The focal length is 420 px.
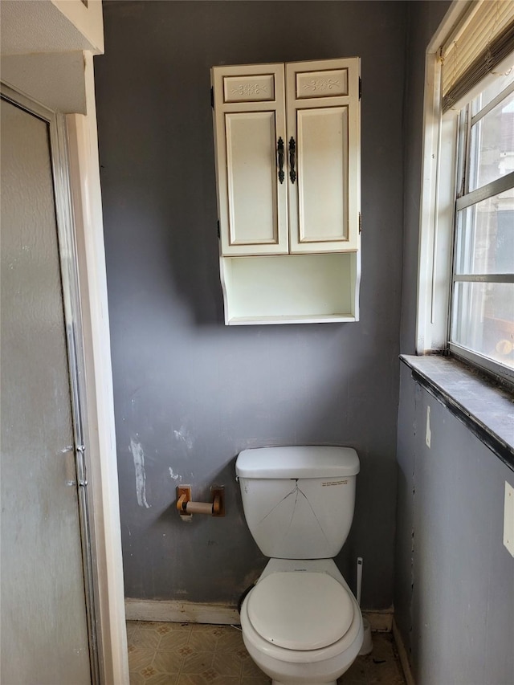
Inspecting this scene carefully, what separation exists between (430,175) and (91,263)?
3.59 feet

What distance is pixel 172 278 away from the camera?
1.70 metres

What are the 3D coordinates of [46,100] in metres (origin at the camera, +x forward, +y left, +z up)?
(0.92, 0.46, 0.53)

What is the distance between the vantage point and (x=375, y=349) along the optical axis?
1.68 m

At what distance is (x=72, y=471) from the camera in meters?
1.05

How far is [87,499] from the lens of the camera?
1.08 m

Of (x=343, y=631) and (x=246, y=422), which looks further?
(x=246, y=422)

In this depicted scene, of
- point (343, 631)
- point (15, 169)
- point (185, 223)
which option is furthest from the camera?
point (185, 223)

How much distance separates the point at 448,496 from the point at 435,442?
0.54 feet

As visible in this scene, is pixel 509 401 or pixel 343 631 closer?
pixel 509 401

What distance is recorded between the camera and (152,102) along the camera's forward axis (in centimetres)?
161

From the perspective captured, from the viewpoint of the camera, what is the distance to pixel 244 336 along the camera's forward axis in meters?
1.70

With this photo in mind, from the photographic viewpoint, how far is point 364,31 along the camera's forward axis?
1509 mm

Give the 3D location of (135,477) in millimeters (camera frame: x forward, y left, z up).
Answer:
(1824, 525, -582)

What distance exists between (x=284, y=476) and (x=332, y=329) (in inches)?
23.4

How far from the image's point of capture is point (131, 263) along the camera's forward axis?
171 cm

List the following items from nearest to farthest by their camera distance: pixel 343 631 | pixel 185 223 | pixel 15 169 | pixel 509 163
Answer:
pixel 15 169 → pixel 509 163 → pixel 343 631 → pixel 185 223

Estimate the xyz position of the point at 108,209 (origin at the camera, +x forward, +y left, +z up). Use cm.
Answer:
(168, 59, 53)

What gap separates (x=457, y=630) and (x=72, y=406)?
3.64 feet

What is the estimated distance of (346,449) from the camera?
1705 mm

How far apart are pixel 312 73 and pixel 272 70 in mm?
131

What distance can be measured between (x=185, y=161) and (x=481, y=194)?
104 cm

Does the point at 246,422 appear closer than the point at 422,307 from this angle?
No
